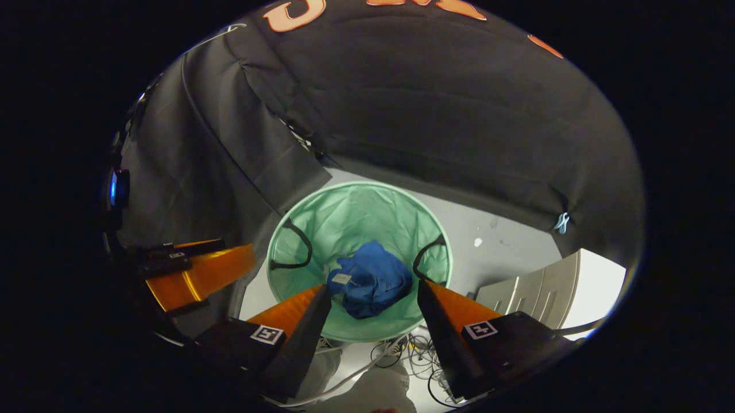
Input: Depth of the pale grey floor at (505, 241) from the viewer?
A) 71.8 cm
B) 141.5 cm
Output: A
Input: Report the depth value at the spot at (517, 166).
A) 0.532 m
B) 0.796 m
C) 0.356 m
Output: A
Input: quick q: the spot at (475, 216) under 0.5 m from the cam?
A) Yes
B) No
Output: B
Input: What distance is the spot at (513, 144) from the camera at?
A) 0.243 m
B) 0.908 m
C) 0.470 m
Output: C
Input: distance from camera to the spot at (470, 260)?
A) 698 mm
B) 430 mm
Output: A
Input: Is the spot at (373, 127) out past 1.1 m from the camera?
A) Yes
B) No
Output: B
